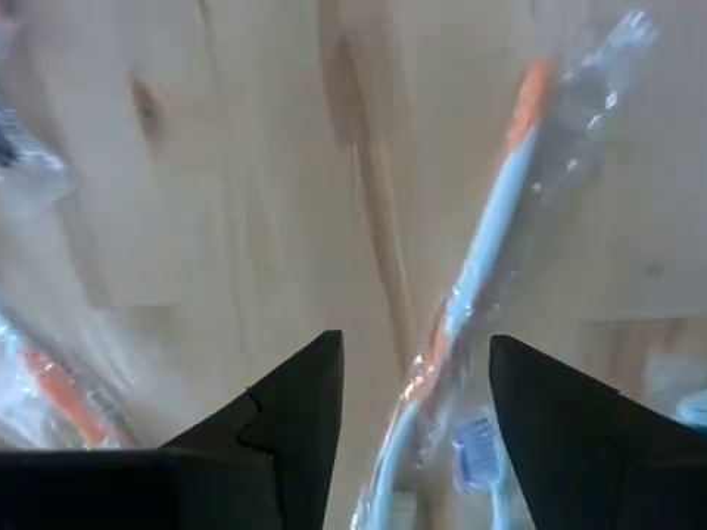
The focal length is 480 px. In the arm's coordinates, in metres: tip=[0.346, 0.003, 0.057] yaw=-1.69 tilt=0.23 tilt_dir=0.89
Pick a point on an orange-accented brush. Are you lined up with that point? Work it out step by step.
Orange-accented brush: pixel (488, 251)
Where the gripper would land: (434, 295)
Offset right in the image ≈ 0.017 m
Offset up in the image ≈ 0.016 m
Image right, in the arm's axes = (cos(yaw), sin(yaw)) = (cos(-1.69), sin(-1.69)) = (-0.119, -0.993)
Image up, in the arm's axes = (-sin(yaw), cos(yaw)) = (0.993, -0.119)
Move = offset right * image right + offset up * image up = 0.017 * (-0.119, -0.993) + 0.016 * (0.993, -0.119) = (0.014, -0.019) m
New position = tip + move = (0.346, 0.003) + (0.014, -0.019) = (0.360, -0.016) m
Distance to move = sqrt(0.014^2 + (-0.019)^2) = 0.024 m
Lined up (within 0.02 m)? 0.024 >= 0.02, so no
